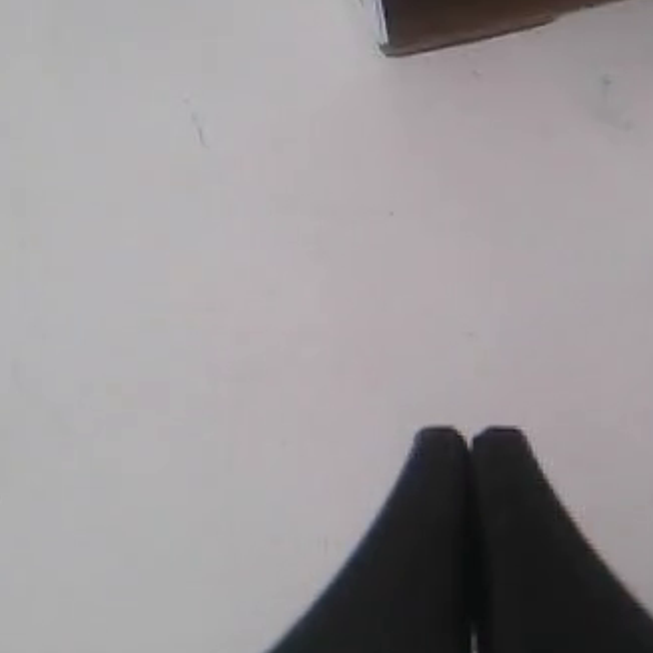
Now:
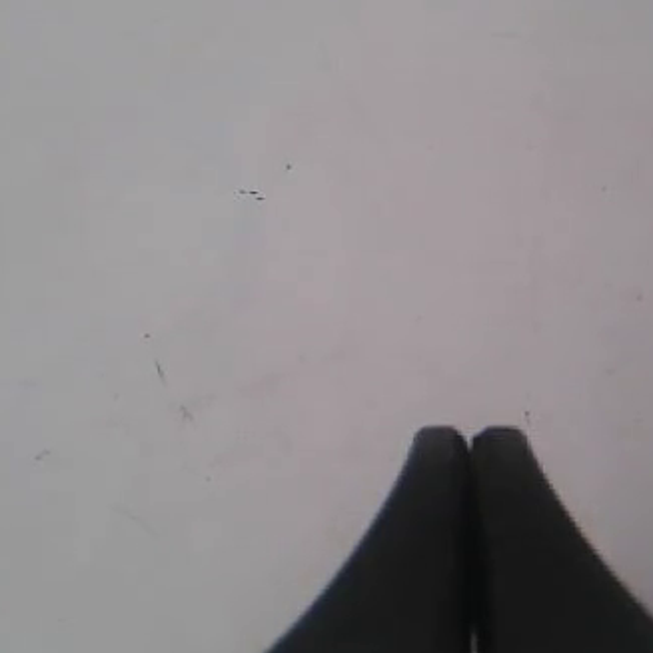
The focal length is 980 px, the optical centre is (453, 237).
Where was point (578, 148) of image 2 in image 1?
[256, 418]
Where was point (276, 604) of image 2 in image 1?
out of view
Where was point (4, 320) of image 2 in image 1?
out of view
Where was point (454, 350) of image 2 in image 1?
out of view
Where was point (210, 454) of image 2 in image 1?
out of view
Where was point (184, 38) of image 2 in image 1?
out of view
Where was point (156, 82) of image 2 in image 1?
out of view
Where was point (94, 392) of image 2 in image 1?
out of view
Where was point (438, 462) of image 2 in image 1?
on the gripper
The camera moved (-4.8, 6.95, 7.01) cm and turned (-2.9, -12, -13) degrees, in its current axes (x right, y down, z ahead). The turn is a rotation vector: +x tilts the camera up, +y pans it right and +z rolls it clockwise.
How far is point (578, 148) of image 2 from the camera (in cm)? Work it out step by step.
In image 1: (256, 418)
Lens distortion: small
Corrected for the turn = (256, 418) rotated by (2.9, 12, 13) degrees = (434, 339)
Shift in y = 339 - 148 = 191 px
Pixels from centre = 339 - 237 = 102 px
Depth = (focal length * move down - pixels from centre * move ahead) / shift = (980 * 6.95 - 102 * 7.01) / 191 = (6811 - 715.02) / 191 = 6095.98 / 191 = 31.9 cm
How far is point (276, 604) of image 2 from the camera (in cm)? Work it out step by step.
In image 1: out of view, so can't triangulate
Depth: about 21.7 cm
